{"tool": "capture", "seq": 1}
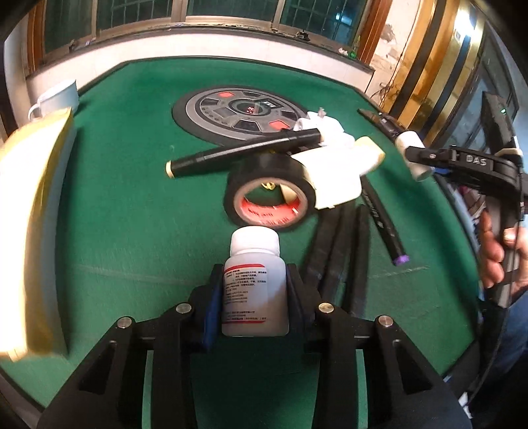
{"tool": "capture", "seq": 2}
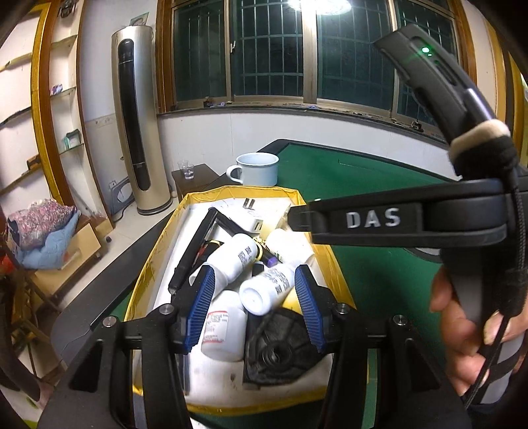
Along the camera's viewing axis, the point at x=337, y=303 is 8.1 cm out.
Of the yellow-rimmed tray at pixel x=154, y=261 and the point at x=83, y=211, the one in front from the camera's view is the yellow-rimmed tray at pixel x=154, y=261.
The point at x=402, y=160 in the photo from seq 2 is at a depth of 107.7 cm.
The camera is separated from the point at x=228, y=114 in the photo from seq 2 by 138.4 cm.
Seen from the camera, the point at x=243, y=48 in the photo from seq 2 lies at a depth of 123.0 cm.
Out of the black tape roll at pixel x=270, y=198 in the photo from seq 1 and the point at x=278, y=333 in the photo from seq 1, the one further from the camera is the black tape roll at pixel x=270, y=198 in the photo from seq 1.
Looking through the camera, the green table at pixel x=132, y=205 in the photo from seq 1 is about 14.4 cm away.
